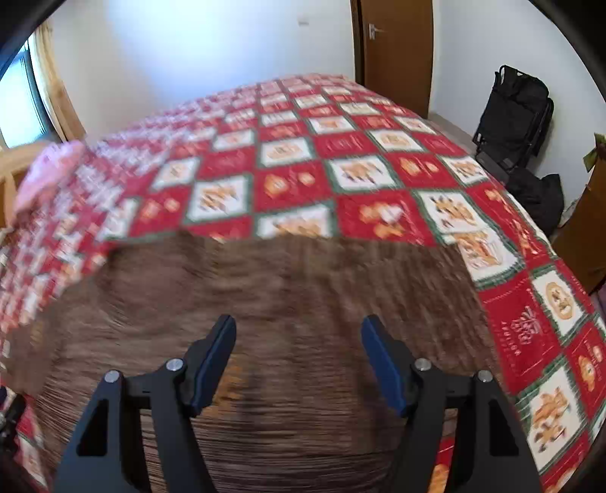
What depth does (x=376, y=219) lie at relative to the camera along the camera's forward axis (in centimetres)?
23.3

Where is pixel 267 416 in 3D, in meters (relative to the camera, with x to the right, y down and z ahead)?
(-0.020, 0.108, 0.131)

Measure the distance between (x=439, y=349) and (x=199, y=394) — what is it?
0.157 m

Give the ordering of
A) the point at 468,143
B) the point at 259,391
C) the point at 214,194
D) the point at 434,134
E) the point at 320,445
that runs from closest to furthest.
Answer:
the point at 320,445 < the point at 259,391 < the point at 214,194 < the point at 434,134 < the point at 468,143

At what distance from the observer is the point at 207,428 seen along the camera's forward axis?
12.7cm

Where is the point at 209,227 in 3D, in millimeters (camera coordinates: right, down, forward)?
(-104, -38, 262)

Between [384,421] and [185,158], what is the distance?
0.487m

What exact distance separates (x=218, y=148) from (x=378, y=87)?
2134 mm

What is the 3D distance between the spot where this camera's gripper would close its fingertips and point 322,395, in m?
0.058

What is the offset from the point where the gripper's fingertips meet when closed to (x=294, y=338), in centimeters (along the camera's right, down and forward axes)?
(-0.3, 2.1, 3.0)

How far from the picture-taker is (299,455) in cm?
11.2

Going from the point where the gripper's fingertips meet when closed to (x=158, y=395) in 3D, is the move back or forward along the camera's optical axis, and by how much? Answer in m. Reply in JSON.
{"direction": "back", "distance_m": 0.075}

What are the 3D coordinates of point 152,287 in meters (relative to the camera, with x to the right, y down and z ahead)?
(-0.151, 0.030, 0.210)

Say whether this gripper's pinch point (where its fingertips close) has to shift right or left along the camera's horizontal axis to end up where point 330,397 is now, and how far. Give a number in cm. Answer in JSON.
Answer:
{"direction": "right", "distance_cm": 2.2}

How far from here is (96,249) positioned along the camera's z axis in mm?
265

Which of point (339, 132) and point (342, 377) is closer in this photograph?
point (342, 377)

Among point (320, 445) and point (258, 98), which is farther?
point (258, 98)

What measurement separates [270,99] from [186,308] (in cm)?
66.2

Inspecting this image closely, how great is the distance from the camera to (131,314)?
191mm

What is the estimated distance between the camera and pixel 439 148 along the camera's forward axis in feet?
1.075

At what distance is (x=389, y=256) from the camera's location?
0.633 feet

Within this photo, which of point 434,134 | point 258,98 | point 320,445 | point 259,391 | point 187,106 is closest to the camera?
point 320,445

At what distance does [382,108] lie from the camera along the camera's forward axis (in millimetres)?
466

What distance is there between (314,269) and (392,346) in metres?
0.108

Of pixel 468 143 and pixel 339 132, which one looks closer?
pixel 339 132

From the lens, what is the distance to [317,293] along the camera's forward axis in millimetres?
175

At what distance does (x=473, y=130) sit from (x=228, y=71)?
227.6 cm
